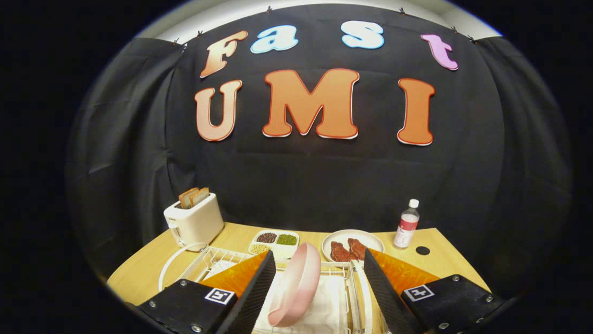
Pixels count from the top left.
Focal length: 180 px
In this picture, how far from the camera is the small bottle at x=408, y=224? No need to be exact.
41 cm
What's the camera depth reading for the white toaster at x=193, y=220? No need to be exact.
44 cm
100 cm — is point x=316, y=173 closer than that to the camera? Reply YES or NO.
YES
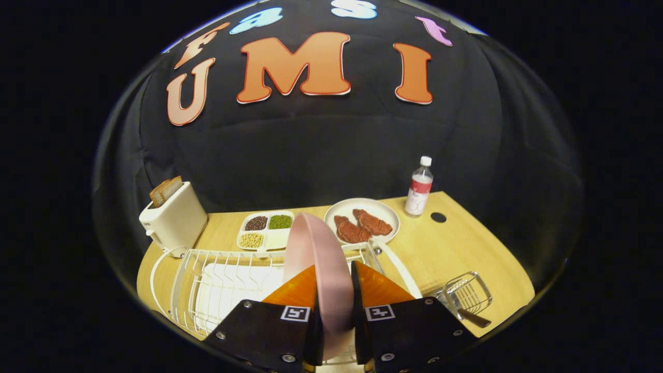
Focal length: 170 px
In this picture, how far from the camera is the wooden table at x=445, y=248? No need to be exact.
33 cm
What's the camera depth reading for point x=251, y=94? No need to be exact.
38 cm
60 cm — is the bottle at x=419, y=187 closer than that to the camera? Reply YES or NO.
YES
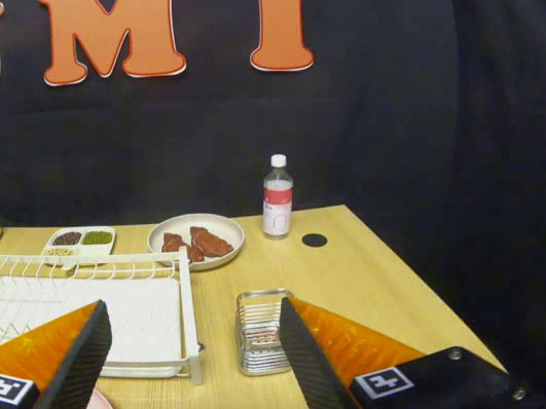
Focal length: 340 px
In this picture, how far from the camera is point x=225, y=16? No need to be exact.
64 cm
What's the camera depth reading for point x=323, y=133? No need to be exact.
81 cm
31 cm — is point x=302, y=267 closer than that to the camera? Reply YES or NO.
NO
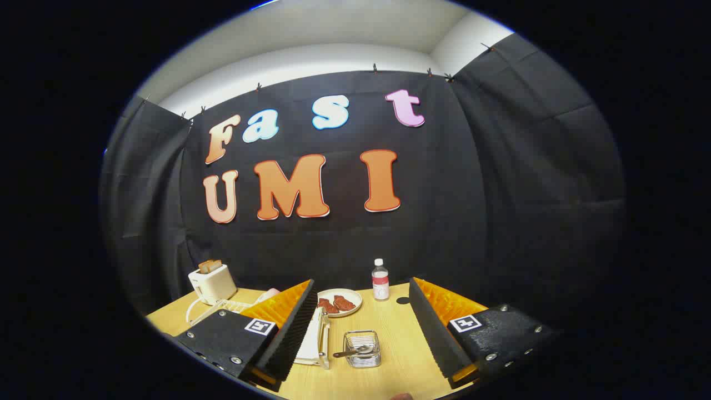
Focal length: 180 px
In this picture, how far from the camera is point x=473, y=191? No need to be exact.
75 cm
What's the camera depth reading for point x=281, y=245? No need to be exact.
75 cm
90 cm — is point x=350, y=318 closer than that to the camera? Reply YES or NO.
YES
